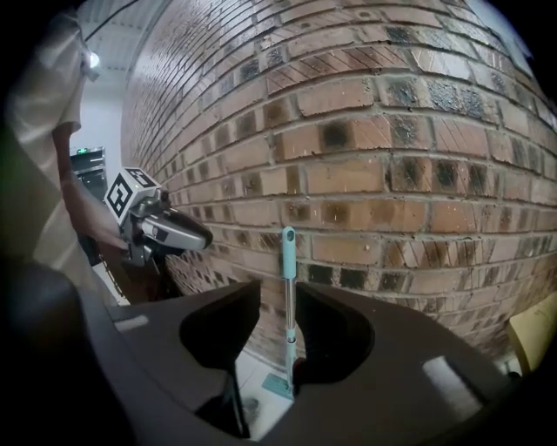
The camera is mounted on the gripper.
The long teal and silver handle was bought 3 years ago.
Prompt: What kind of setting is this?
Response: It is an indoor space beside a brick wall.

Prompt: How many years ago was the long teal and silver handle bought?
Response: 3 years

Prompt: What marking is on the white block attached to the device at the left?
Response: A black and white square code pattern

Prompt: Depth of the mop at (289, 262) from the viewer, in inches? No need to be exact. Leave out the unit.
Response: 9

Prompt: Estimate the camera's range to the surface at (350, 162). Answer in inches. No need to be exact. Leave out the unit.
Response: 6

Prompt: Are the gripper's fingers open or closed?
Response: Closed or nearly closed

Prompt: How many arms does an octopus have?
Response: Eight

